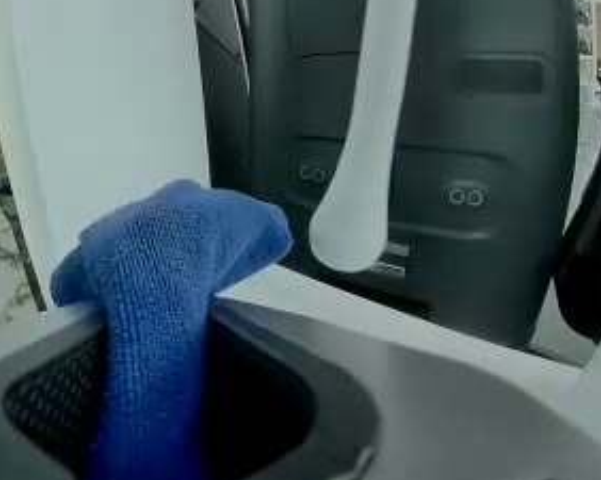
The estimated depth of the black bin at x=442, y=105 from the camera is 422 millimetres.
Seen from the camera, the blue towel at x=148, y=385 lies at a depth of 85 millimetres.
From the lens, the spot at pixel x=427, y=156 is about 461 millimetres away.
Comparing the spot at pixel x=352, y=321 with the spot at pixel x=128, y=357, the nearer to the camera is the spot at pixel x=128, y=357.
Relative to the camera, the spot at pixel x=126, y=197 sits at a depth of 333 millimetres.
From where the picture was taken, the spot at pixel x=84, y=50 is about 225 millimetres away.
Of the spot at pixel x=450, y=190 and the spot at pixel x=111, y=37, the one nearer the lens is the spot at pixel x=111, y=37.
